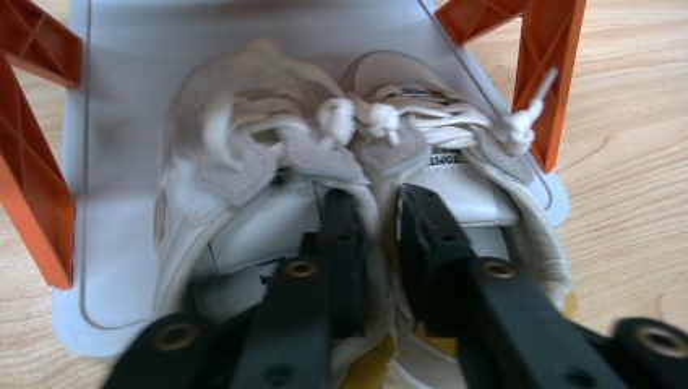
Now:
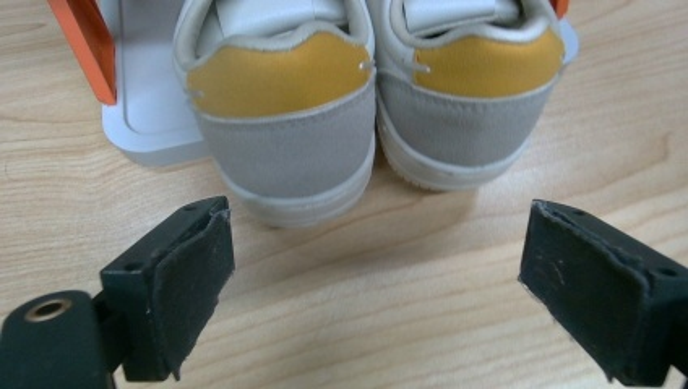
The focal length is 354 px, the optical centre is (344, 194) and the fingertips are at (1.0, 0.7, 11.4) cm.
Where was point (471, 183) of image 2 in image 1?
out of view
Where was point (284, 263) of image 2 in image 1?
out of view
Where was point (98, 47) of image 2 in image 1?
[54, 210]
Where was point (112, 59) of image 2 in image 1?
[71, 224]
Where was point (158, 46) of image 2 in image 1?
[130, 198]
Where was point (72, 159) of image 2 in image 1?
[7, 356]
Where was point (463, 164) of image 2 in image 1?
out of view
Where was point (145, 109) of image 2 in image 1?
[108, 291]
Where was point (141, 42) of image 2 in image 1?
[110, 196]
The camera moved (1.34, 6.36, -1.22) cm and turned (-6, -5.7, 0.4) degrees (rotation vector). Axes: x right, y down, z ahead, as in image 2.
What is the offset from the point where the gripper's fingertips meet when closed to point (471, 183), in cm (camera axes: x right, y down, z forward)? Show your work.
Same point in image 1: out of view, so can't triangulate
Depth ≈ 13.2 cm
Right of the camera = (x − centre x) × depth / focal length = (471 − 344) × 13.2 / 354 = 4.7 cm
Down from the camera = (y − centre y) × depth / focal length = (183 − 194) × 13.2 / 354 = -0.4 cm
Offset = (right, down, depth) − fingertips = (4.7, -0.4, 13.2) − (1.0, 0.7, 11.4) = (3.7, -1.1, 1.8) cm
If I closed now, would that point be between the fingertips? no
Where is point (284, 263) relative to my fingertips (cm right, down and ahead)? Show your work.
Same point in image 1: out of view, so can't triangulate
Depth ≈ 14.6 cm
Right of the camera = (x − centre x) × depth / focal length = (284 − 344) × 14.6 / 354 = -2.5 cm
Down from the camera = (y − centre y) × depth / focal length = (263 − 194) × 14.6 / 354 = 2.8 cm
Offset = (right, down, depth) − fingertips = (-2.5, 2.8, 14.6) − (1.0, 0.7, 11.4) = (-3.5, 2.1, 3.2) cm
If I closed now, would that point be between the fingertips? no
